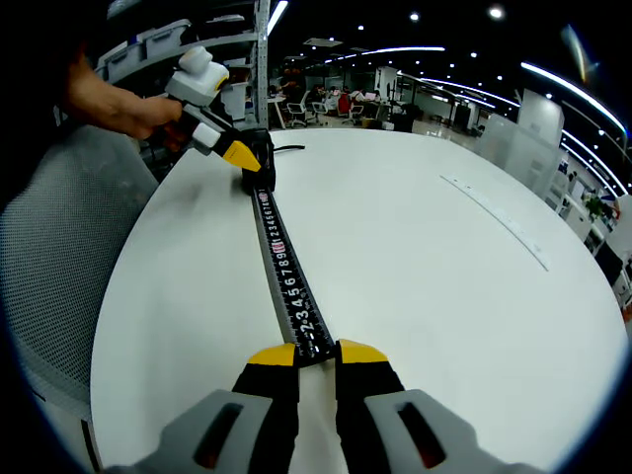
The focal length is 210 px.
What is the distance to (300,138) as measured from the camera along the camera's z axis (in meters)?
0.527

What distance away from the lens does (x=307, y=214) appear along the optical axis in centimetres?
24.6

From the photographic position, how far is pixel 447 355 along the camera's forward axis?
0.397 feet

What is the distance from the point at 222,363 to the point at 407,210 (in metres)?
0.271

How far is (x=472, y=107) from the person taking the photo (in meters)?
3.804

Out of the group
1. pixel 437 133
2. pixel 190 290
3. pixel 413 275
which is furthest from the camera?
pixel 437 133

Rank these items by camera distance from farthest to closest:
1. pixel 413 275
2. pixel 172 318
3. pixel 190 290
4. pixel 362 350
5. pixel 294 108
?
pixel 294 108, pixel 413 275, pixel 190 290, pixel 172 318, pixel 362 350

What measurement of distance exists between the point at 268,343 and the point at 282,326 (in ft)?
0.054

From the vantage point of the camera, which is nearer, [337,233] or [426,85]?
[337,233]

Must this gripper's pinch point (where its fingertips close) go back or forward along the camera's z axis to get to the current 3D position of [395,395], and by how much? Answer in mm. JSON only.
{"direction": "back", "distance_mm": 69}

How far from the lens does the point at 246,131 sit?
0.820 feet

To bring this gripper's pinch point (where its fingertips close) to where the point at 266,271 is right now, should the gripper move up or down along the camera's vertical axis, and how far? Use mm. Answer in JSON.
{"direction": "up", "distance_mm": 38}

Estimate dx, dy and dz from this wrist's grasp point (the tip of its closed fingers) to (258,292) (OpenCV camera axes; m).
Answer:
(-0.055, -0.022, 0.036)

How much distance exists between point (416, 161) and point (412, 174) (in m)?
0.110

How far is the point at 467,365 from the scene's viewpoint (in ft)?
0.364

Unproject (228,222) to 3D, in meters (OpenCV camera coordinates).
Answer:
(-0.109, -0.025, 0.229)

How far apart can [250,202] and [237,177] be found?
0.101m

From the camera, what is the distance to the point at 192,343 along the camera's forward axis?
0.398 ft

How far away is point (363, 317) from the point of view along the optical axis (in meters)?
0.149

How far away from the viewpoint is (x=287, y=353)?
0.297 ft

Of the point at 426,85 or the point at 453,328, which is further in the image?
the point at 426,85

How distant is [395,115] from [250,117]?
13.768 feet

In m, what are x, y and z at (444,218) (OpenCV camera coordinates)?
(0.176, -0.036, 0.258)

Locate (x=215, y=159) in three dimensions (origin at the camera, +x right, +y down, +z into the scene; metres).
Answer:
(-0.244, -0.197, 0.412)

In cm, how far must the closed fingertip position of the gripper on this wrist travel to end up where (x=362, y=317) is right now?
3.7

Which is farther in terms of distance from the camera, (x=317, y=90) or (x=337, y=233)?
(x=317, y=90)

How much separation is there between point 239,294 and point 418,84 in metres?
6.725
